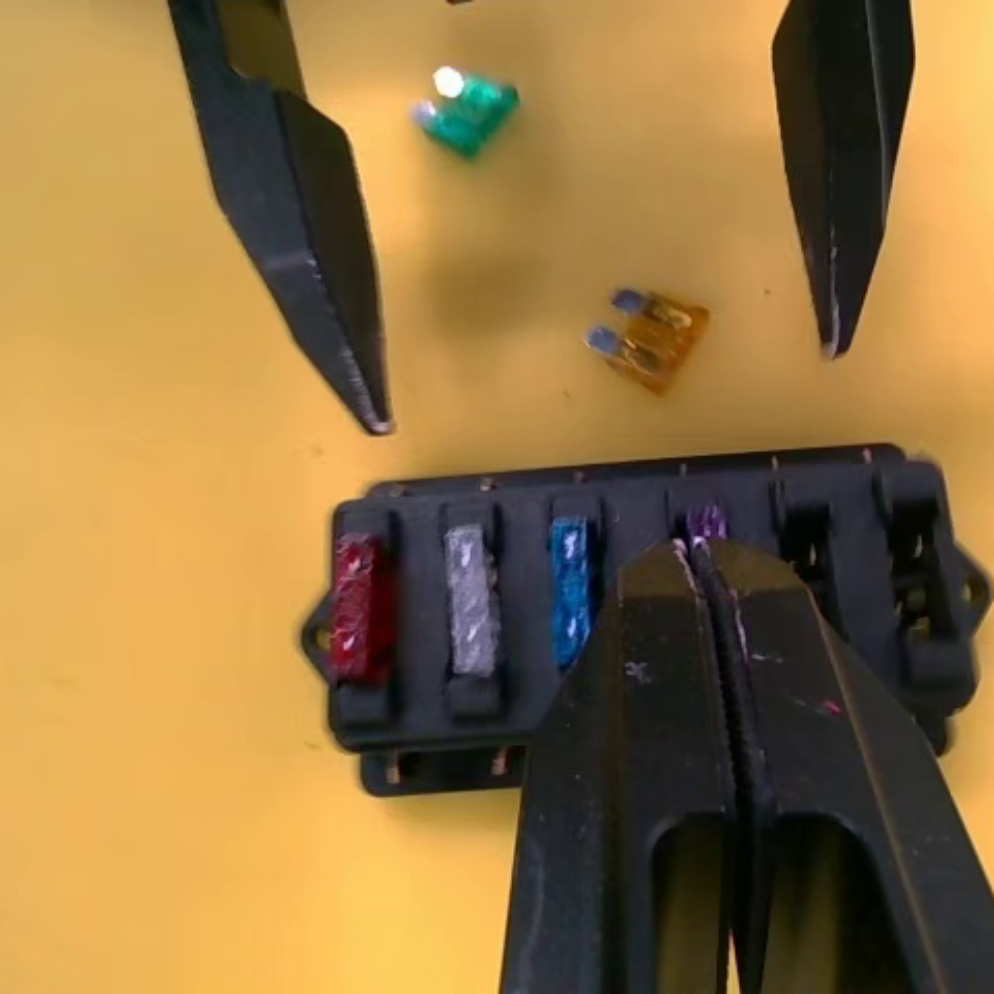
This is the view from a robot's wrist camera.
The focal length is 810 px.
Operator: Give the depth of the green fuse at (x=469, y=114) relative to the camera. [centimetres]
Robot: 16 centimeters
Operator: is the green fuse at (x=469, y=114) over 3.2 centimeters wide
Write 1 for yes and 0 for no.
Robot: 0
